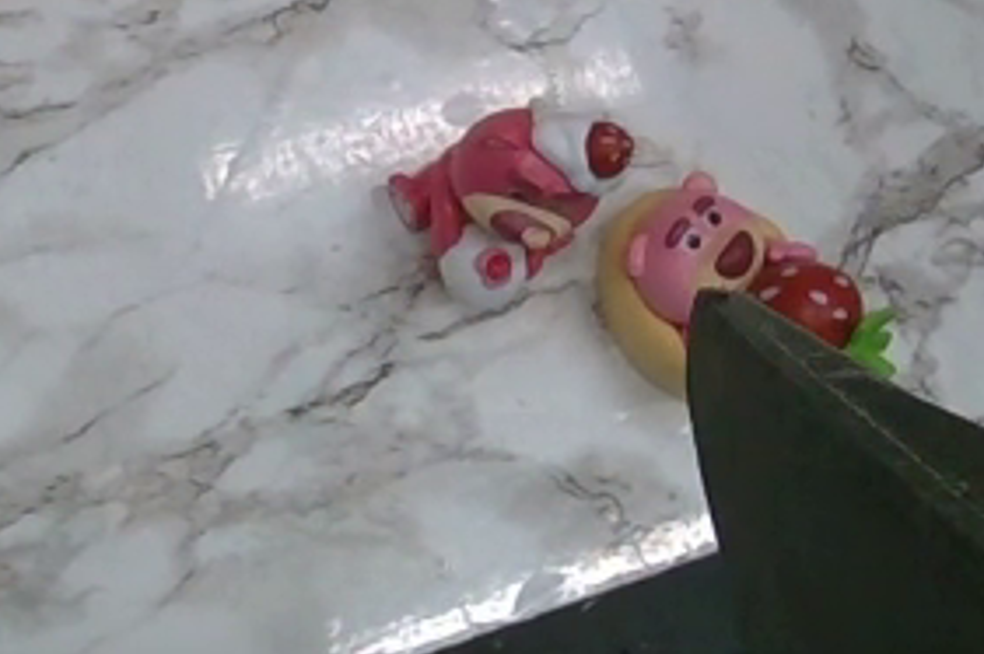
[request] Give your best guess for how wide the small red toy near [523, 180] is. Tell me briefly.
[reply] The width of the small red toy near [523, 180] is 3.9 cm.
